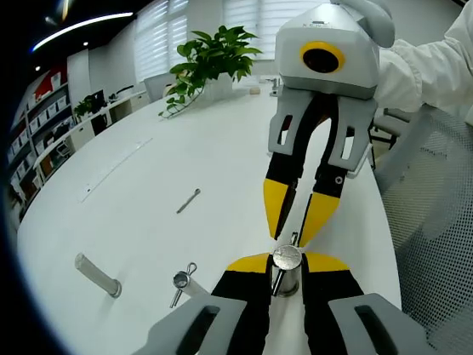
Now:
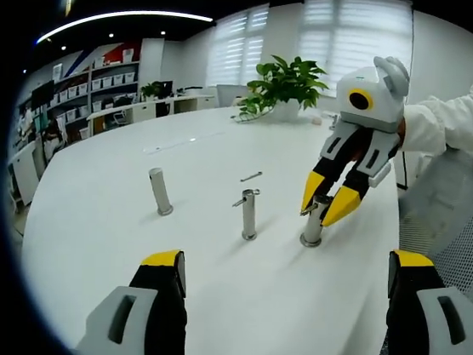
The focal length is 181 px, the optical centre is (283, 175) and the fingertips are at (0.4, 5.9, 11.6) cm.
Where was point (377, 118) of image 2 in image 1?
[350, 83]
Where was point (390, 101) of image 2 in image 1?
[371, 56]
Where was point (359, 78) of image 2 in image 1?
[317, 24]
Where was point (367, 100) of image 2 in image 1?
[337, 58]
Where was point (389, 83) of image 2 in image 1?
[366, 29]
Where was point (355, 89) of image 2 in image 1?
[313, 44]
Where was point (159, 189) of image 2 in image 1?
[95, 276]
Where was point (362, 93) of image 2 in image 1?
[327, 48]
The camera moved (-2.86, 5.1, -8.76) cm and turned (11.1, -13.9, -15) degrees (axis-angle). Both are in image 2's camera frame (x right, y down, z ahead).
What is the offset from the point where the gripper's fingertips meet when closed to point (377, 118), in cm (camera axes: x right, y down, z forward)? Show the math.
Same point in image 1: (350, 83)
Lens distortion: too large to triangulate
Depth ≈ 16.9 cm
Right of the camera ≈ 10.0 cm
Down from the camera ≈ -6.1 cm
Offset = (right, down, depth) - fingertips = (10.0, -6.1, 16.9) - (0.4, 5.9, 11.6) = (9.6, -12.0, 5.3) cm
Between the fingers? no
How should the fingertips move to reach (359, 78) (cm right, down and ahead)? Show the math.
Same point in image 1: (317, 24)
Lens distortion: too large to triangulate
Depth ≈ 15.3 cm
Right of the camera ≈ 7.7 cm
Down from the camera ≈ -9.8 cm
Offset = (right, down, depth) - fingertips = (7.7, -9.8, 15.3) - (0.4, 5.9, 11.6) = (7.3, -15.7, 3.7) cm
Between the fingers? no
